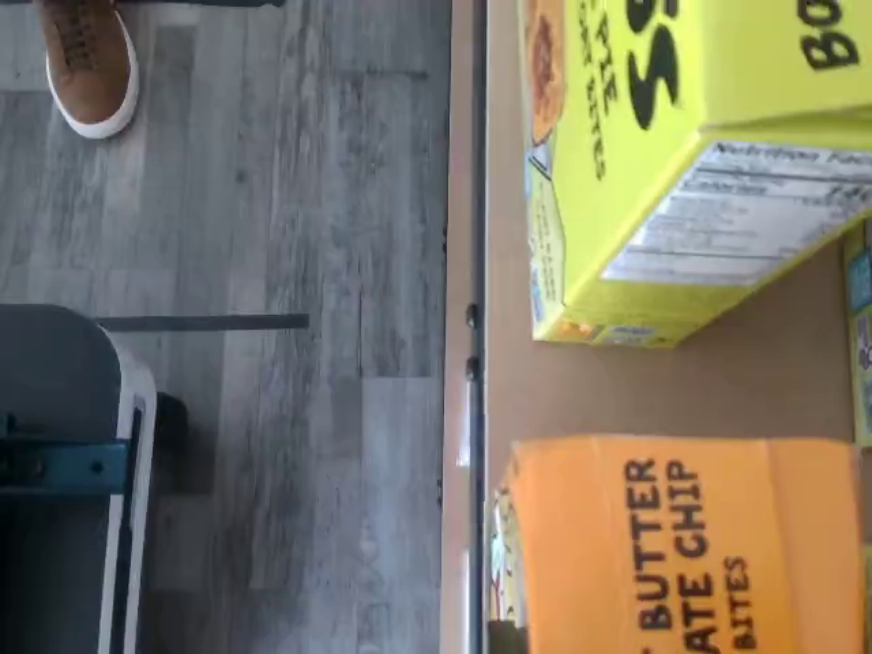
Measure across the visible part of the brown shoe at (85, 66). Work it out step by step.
Actual span ≈ 11.0 cm
Opposite edges: (47, 73), (135, 58)
Span in the image = √((135 − 47)² + (73 − 58)²) = 89 px
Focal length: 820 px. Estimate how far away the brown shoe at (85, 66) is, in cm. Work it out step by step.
Depth = focal length × actual span ÷ span in the image = 820 × 11.0 ÷ 89 = 101.3 cm
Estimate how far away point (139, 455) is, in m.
0.704
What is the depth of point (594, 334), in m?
0.268
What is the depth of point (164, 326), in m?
1.024
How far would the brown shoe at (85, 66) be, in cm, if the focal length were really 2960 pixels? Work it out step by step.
Depth = focal length × actual span ÷ span in the image = 2960 × 11.0 ÷ 89 = 365.8 cm
